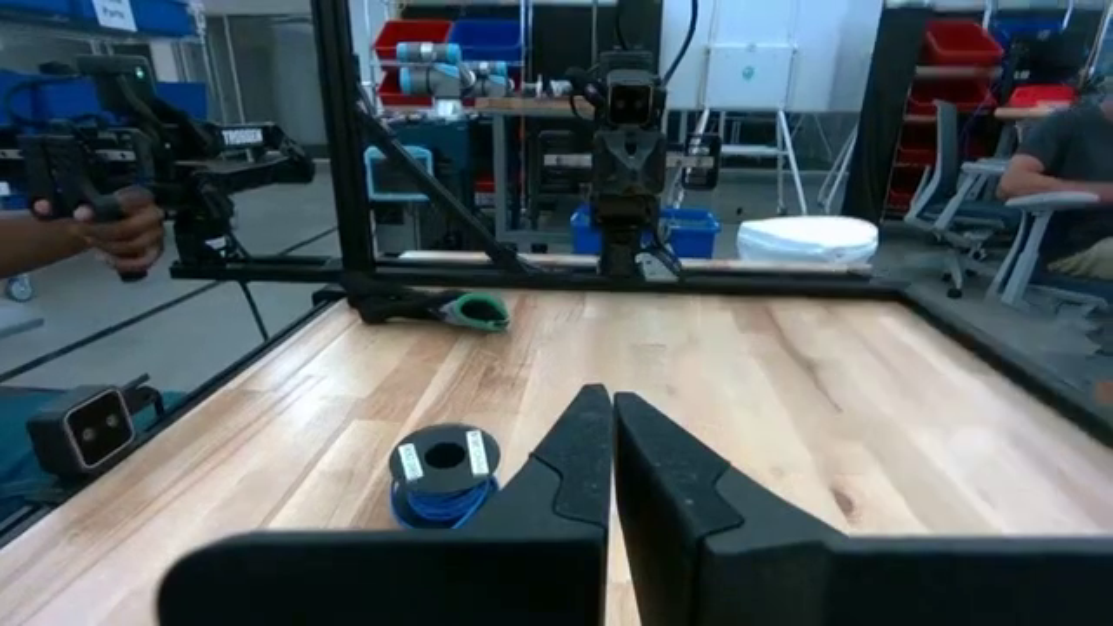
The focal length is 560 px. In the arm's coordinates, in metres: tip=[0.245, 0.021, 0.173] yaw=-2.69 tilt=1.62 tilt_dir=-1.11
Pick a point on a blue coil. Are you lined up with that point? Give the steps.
Blue coil: pixel (442, 510)
Going straight down, the gripper lands: below the picture
Gap right in the picture ≈ -0.079 m
Gap up in the picture ≈ 0.175 m
Picture right, in the arm's axes = (cos(yaw), sin(yaw)) = (cos(-2.69), sin(-2.69)) = (-0.900, -0.436)
Picture up, in the arm's axes = (-sin(yaw), cos(yaw)) = (0.436, -0.900)
Move = gap right × picture right + gap up × picture up = -0.079 × (-0.900, -0.436) + 0.175 × (0.436, -0.900) = (0.147, -0.123) m
Goal = tip + move = (0.245, 0.021) + (0.147, -0.123) = (0.392, -0.102) m
Length of the move = √(0.147² + (-0.123)²) = 0.192 m
Lined up (within 0.02 m)? 0.192 ≥ 0.02, so no
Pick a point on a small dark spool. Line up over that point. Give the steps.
Small dark spool: pixel (439, 442)
Going straight down, the gripper lands: below the picture
Gap right in the picture ≈ -0.088 m
Gap up in the picture ≈ 0.215 m
Picture right, in the arm's axes = (cos(yaw), sin(yaw)) = (cos(-2.69), sin(-2.69)) = (-0.900, -0.436)
Picture up, in the arm's axes = (-sin(yaw), cos(yaw)) = (0.436, -0.900)
Move = gap right × picture right + gap up × picture up = -0.088 × (-0.900, -0.436) + 0.215 × (0.436, -0.900) = (0.173, -0.155) m
Goal = tip + move = (0.245, 0.021) + (0.173, -0.155) = (0.418, -0.134) m
Length of the move = √(0.173² + (-0.155)²) = 0.232 m
Lined up before the move (within 0.02 m)? 0.232 ≥ 0.02, so no
